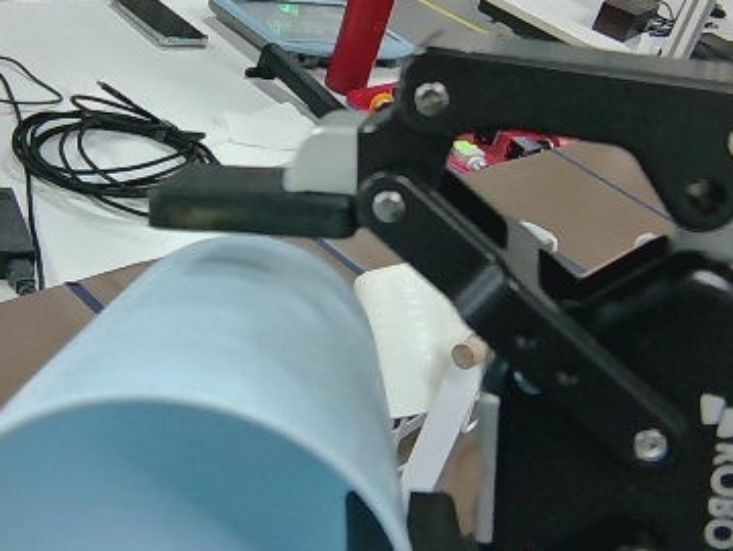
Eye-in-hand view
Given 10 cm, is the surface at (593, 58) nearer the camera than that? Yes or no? no
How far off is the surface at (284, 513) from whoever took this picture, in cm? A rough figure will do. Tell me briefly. Approximately 19 cm.
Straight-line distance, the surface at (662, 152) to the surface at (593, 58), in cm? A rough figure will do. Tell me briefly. Looks like 2 cm.
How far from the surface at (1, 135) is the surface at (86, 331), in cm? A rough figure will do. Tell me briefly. Approximately 91 cm.
